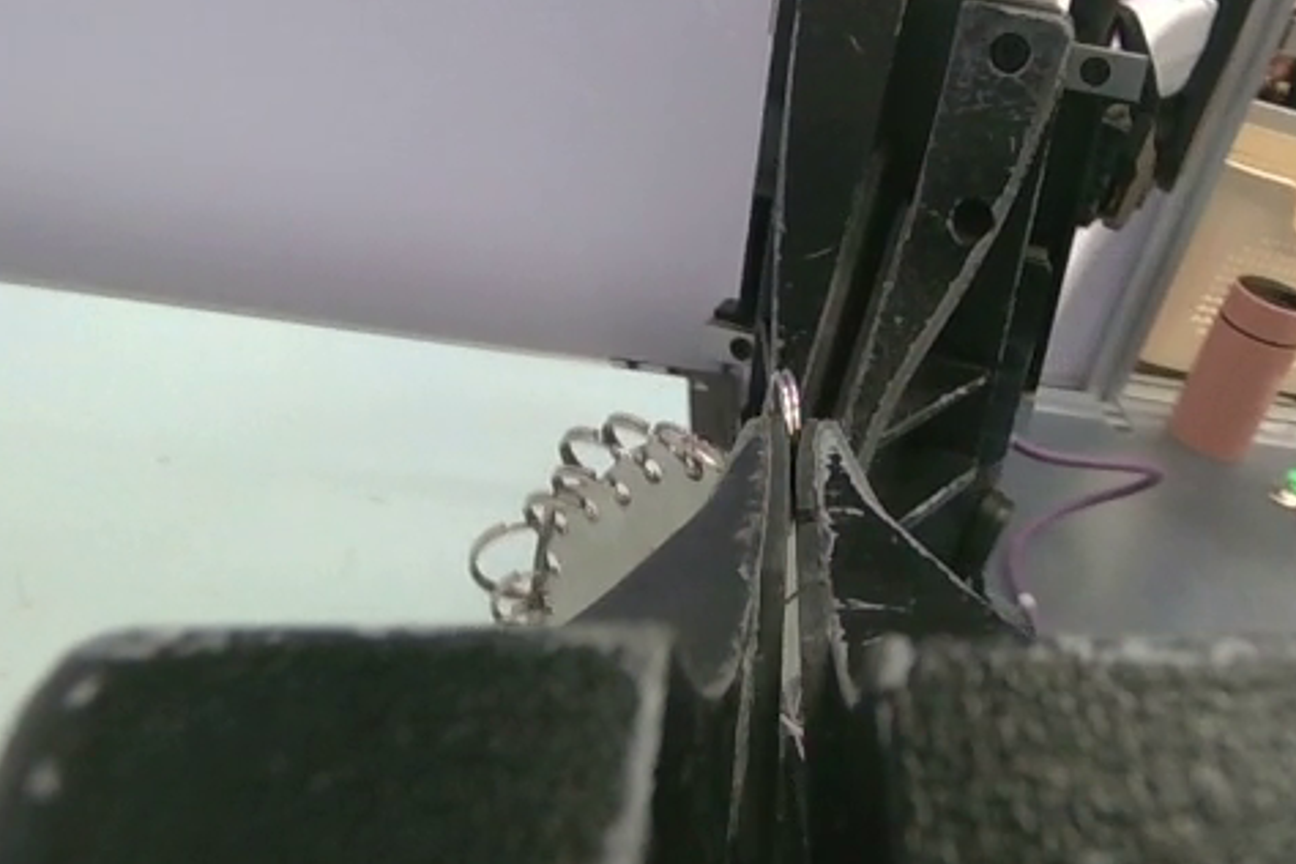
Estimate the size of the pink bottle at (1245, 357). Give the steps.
Physical size ≈ 14.1 cm
Edge pixels: (1198, 452), (1282, 286)
Apparent size = √((1282 − 1198)² + (452 − 286)²) = 186 px
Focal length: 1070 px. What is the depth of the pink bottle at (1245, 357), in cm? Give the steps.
Distance = focal length × physical size ÷ apparent size = 1070 × 14.1 ÷ 186 = 81.1 cm
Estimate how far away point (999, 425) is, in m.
0.24
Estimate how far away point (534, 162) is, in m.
0.74
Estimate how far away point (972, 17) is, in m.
0.21
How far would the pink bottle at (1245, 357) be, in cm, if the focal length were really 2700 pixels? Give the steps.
Distance = focal length × physical size ÷ apparent size = 2700 × 14.1 ÷ 186 = 204.7 cm
